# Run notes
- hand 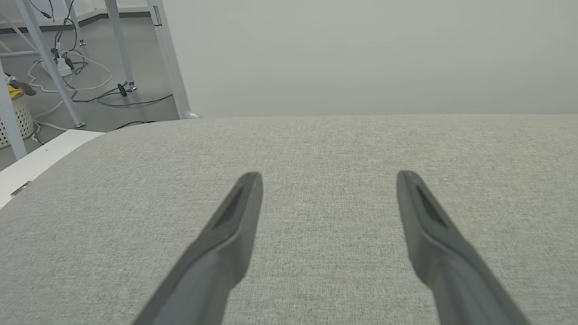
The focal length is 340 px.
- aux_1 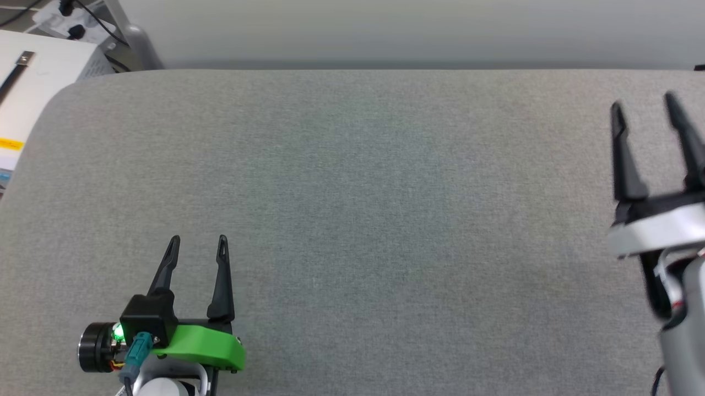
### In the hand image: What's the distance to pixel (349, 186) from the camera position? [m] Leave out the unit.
0.296

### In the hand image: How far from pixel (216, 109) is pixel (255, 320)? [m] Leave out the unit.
0.585

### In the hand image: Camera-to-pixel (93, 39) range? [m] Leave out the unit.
2.434

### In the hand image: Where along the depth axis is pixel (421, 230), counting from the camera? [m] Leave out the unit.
0.079

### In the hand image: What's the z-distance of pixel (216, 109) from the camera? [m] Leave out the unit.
0.735

